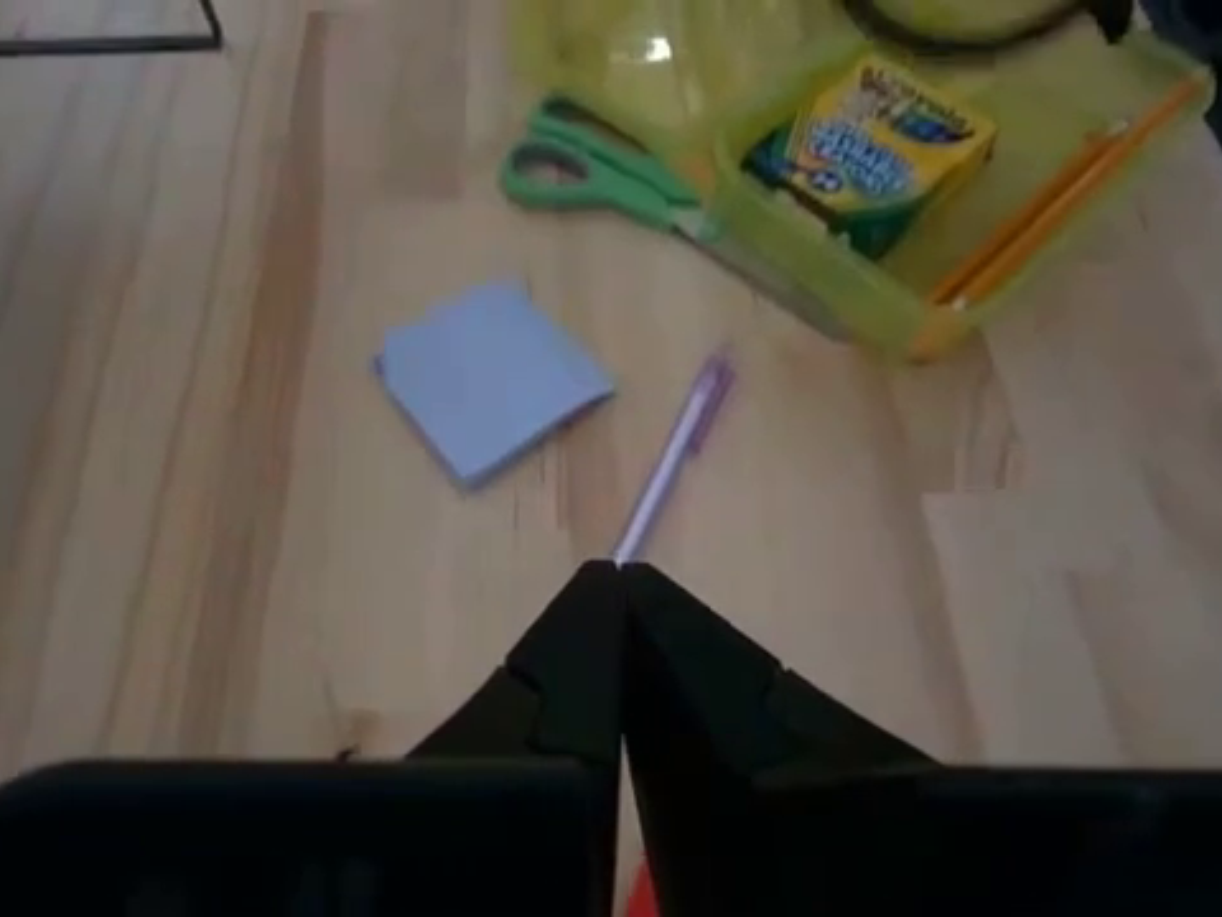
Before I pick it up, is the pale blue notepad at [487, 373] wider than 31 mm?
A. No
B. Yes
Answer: B
